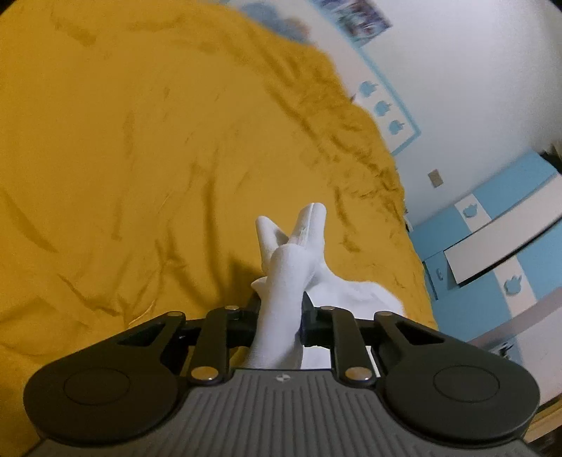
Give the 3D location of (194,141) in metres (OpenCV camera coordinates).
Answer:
(-0.098, -0.104, 0.276)

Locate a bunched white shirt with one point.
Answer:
(288, 278)

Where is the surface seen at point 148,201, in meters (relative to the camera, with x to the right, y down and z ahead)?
(-0.105, -0.025, 0.188)

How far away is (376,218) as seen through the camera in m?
0.775

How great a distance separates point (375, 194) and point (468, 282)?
118.6 centimetres

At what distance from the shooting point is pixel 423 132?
1605mm

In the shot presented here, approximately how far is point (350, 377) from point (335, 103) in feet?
4.147

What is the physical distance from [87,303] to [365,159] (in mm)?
1195

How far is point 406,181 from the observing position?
1880 millimetres

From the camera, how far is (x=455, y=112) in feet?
4.766

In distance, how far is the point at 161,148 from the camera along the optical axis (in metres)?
0.227

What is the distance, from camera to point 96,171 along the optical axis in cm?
15.8

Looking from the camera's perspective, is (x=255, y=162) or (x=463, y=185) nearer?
(x=255, y=162)

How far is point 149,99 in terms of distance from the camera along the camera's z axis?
24.2 centimetres

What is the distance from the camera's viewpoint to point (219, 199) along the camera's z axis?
26.2cm

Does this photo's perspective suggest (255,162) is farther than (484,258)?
No

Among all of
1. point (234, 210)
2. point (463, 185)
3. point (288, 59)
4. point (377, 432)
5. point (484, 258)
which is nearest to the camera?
point (377, 432)

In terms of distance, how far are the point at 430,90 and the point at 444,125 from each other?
0.965ft

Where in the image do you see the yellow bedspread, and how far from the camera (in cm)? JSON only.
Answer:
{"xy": [140, 158], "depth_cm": 20.1}
